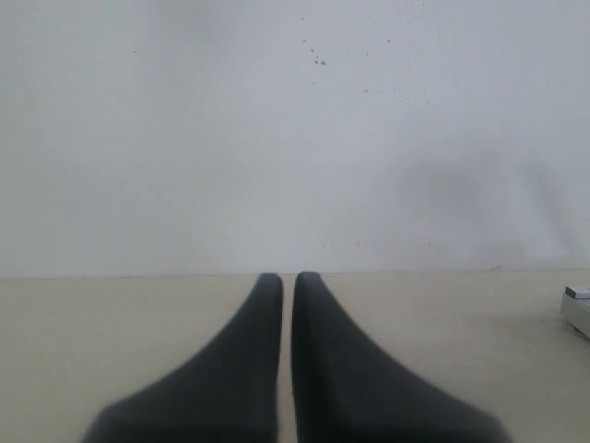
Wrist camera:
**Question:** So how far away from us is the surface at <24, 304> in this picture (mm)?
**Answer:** 653 millimetres

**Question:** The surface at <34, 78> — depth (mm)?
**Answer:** 656 millimetres

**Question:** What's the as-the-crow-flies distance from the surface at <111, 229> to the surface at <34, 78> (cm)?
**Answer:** 24.2 centimetres

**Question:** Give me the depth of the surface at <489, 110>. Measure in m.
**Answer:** 0.675 metres

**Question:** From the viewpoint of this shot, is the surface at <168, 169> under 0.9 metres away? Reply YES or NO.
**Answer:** YES

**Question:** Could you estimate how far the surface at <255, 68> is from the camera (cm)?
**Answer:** 66.1 centimetres

